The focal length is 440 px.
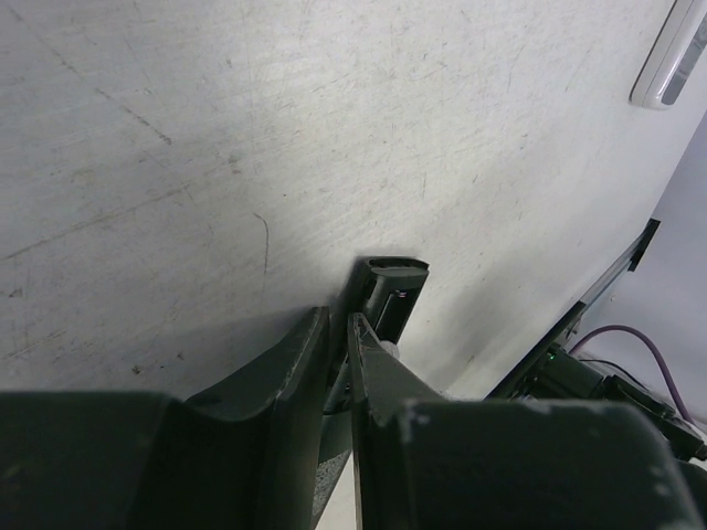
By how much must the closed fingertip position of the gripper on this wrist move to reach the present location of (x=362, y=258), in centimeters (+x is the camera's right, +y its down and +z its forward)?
(0.9, -2.1, 0.5)

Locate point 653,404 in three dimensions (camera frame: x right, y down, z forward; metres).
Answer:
(0.280, 0.125, 0.397)

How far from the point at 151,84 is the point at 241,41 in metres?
0.020

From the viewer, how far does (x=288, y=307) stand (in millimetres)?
138

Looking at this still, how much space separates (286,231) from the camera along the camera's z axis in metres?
0.121

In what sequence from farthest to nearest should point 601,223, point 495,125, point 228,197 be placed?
point 601,223 → point 495,125 → point 228,197

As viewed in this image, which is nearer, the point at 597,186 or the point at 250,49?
the point at 250,49

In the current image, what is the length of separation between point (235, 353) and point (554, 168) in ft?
0.658

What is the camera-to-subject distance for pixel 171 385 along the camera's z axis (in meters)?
0.119

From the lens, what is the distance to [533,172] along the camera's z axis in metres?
0.222

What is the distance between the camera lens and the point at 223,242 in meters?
0.108

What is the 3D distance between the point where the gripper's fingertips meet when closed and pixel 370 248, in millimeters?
28

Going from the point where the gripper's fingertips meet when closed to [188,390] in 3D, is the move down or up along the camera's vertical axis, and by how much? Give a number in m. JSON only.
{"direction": "down", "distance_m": 0.018}

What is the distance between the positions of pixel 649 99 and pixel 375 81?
235 mm

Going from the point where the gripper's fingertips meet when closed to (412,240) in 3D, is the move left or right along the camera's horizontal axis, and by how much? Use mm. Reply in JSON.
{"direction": "right", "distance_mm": 29}

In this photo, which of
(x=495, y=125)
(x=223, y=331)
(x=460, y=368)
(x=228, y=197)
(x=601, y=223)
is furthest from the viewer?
(x=601, y=223)

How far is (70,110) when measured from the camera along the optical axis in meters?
0.072

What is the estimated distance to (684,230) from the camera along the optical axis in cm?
58.2

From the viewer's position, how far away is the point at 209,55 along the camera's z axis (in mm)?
83

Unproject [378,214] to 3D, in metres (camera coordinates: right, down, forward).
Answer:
(0.009, -0.019, 0.148)

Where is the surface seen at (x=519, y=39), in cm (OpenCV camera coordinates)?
(6.1, -8.3, 15.4)

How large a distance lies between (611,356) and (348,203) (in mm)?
758

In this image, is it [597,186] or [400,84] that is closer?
[400,84]

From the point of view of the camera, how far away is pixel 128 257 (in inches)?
3.63

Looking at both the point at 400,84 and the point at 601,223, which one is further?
the point at 601,223

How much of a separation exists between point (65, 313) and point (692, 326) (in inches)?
31.12

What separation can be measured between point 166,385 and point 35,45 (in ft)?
0.277
